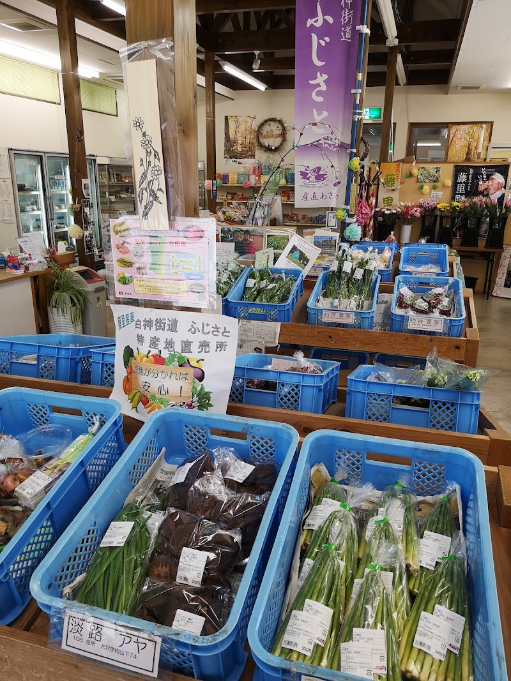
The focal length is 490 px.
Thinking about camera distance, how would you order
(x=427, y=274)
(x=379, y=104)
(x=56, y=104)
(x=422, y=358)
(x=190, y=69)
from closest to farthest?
(x=190, y=69) < (x=422, y=358) < (x=427, y=274) < (x=56, y=104) < (x=379, y=104)

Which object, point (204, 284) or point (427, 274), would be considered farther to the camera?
point (427, 274)

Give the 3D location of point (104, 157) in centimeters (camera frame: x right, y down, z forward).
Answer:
(-283, -342, 915)

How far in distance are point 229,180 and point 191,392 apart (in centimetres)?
1016

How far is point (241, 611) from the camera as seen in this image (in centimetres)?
88

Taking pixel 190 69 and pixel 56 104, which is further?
pixel 56 104

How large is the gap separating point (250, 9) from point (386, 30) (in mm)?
1965

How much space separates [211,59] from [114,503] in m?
8.97

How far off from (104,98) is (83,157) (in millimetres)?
4946

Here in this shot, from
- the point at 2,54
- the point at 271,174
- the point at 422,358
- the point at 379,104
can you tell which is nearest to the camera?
the point at 422,358

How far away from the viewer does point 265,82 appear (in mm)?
11344

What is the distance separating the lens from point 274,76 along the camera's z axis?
456 inches

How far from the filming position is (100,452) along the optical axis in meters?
1.35

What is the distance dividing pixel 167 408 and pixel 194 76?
1094 mm

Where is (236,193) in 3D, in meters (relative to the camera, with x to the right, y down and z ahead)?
(-0.44, -3.43, 11.37)

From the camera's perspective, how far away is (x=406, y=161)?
7.70 m

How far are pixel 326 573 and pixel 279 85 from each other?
492 inches

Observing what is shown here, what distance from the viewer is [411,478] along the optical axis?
129 cm

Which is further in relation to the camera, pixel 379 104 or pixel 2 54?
pixel 379 104

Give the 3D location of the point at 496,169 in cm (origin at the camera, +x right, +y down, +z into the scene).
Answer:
(387, -275, 785)

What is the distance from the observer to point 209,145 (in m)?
8.90

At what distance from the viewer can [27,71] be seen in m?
8.15

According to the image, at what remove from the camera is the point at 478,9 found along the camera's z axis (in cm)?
509
